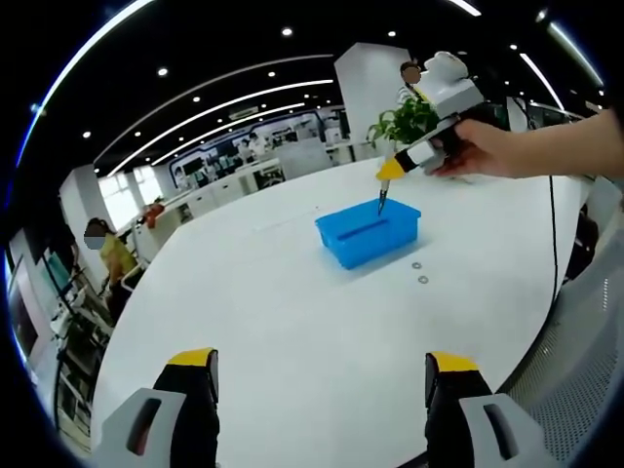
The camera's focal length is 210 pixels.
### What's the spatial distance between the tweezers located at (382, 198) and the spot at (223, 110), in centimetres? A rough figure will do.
551

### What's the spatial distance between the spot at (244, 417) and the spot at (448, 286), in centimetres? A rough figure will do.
31

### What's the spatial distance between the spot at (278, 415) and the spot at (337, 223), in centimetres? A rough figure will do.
34

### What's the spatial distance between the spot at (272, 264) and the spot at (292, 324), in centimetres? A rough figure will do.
16

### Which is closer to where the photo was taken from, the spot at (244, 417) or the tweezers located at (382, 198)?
spot at (244, 417)

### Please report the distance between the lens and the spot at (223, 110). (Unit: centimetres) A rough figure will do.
377

